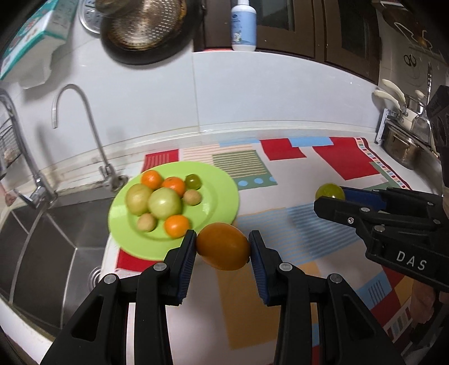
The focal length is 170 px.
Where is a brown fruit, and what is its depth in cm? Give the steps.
Location: (222, 245)
Endpoints: (207, 263), (239, 230)
Size in pixels = √((239 − 207)² + (263 − 230)²) = 46 px
Real size ≈ 3.0 cm
Distance = focal length × real size ÷ size in pixels = 170 × 3.0 ÷ 46 = 11.1 cm
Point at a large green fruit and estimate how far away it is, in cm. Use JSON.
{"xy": [164, 202], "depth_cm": 22.8}
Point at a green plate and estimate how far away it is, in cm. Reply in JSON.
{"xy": [219, 205], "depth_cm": 26.3}
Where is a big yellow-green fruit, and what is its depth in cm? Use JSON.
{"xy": [331, 190], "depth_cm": 12.7}
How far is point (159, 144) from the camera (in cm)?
40.0
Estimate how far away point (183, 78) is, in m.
0.322
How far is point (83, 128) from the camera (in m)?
0.327
